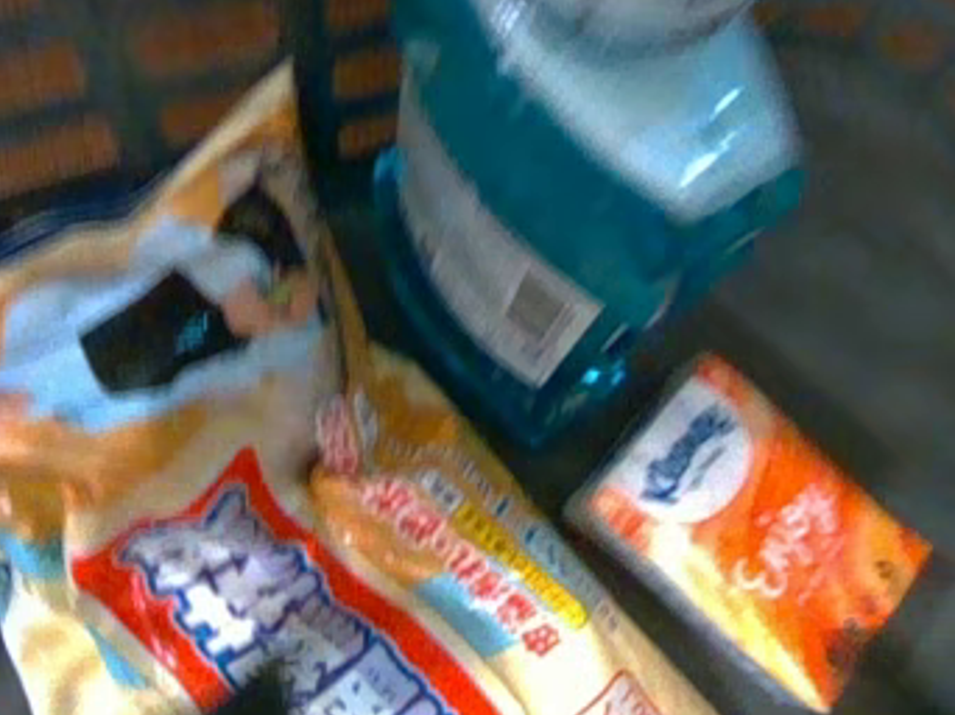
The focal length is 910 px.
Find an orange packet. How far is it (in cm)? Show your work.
Position in the image: (733, 515)
Opposite edges: (638, 434), (882, 626)
Size in pixels = √((882 − 638)² + (626 − 434)²) = 310 px
Actual size ≈ 7.4 cm
Depth = focal length × actual size ÷ size in pixels = 910 × 7.4 ÷ 310 = 21.7 cm
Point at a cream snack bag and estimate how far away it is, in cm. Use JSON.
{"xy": [132, 425], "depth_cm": 16.0}
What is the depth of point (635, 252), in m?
0.12
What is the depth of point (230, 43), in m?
0.17
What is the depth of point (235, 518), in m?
0.17
